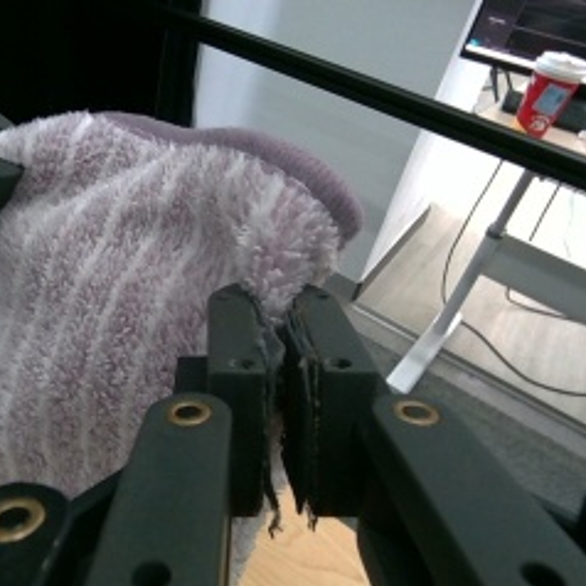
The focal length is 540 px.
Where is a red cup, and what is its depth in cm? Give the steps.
Position in the image: (547, 92)
Edge pixels: (531, 81), (568, 104)
Size in the image = sqrt((568 - 531)^2 + (104 - 81)^2) = 44 px
Actual size: about 8.2 cm
Depth = focal length * actual size / size in the image = 540 * 8.2 / 44 = 100.6 cm
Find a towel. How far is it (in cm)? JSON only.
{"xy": [72, 333], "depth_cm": 14.7}
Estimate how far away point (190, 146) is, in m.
0.14
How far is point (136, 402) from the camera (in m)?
0.13
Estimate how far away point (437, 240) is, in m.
2.17
